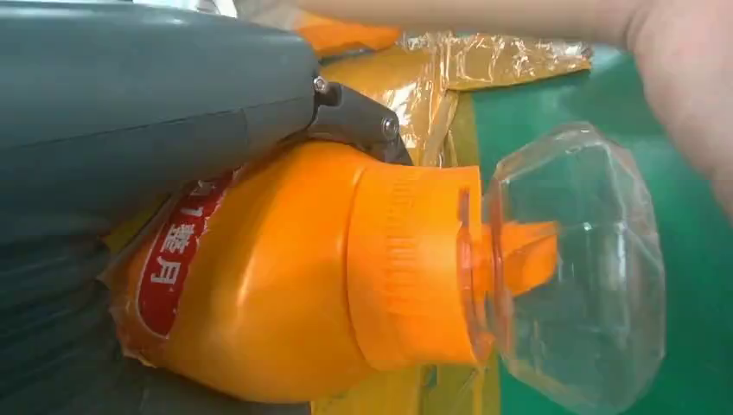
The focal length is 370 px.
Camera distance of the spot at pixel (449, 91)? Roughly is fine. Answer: about 32 cm
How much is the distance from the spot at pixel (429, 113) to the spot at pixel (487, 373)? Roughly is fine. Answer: about 21 cm
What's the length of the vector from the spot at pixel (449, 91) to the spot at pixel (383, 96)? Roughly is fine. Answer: about 6 cm
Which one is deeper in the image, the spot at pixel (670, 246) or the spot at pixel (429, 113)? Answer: the spot at pixel (429, 113)
